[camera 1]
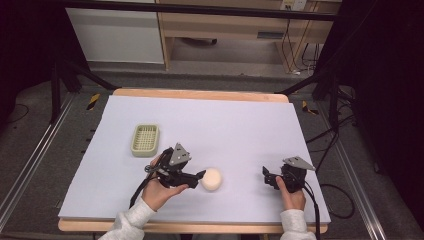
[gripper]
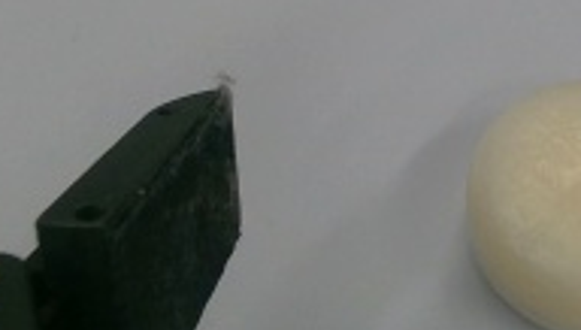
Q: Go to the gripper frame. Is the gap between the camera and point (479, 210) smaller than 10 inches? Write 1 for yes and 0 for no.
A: 1
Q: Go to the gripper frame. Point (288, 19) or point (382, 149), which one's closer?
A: Point (382, 149) sits closer.
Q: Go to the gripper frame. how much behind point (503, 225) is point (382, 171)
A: Estimated 1.9 inches.
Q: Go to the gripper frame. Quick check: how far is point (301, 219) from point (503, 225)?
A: The distance is about 2.6 inches.
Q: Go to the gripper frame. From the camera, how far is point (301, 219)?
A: 7.9 inches.
